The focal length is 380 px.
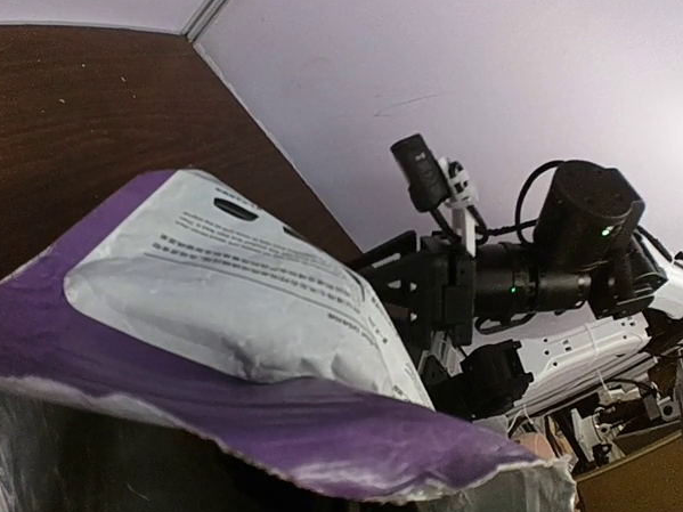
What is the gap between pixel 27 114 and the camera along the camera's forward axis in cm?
27.5

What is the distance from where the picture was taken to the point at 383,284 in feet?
0.80

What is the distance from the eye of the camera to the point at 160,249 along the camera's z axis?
0.11m

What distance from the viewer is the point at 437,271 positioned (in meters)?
0.23

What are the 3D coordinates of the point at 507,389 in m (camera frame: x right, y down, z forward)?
(0.199, 0.158, 0.410)

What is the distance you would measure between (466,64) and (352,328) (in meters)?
0.56

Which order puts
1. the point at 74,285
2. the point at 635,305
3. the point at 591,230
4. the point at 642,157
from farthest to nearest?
the point at 642,157 → the point at 635,305 → the point at 591,230 → the point at 74,285

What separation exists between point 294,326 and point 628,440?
3.74 metres

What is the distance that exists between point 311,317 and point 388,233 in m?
0.57

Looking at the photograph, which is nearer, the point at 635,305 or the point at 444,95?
the point at 635,305

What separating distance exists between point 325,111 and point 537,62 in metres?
0.36

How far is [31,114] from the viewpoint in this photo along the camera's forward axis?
0.28 metres

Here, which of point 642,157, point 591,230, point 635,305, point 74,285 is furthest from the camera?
point 642,157

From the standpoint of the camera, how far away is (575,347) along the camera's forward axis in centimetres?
41.2

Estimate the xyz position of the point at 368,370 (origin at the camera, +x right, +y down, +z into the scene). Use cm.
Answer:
(0.8, 3.3, 10.8)

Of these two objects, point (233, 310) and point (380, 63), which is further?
point (380, 63)

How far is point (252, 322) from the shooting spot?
0.318 feet

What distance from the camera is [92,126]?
336 millimetres

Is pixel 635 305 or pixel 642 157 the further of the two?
pixel 642 157

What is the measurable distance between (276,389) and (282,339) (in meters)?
0.01

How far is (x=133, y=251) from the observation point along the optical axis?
102 millimetres

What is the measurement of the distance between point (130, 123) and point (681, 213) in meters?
0.83

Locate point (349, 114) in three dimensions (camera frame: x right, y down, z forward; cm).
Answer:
(1.3, -23.8, 61.8)
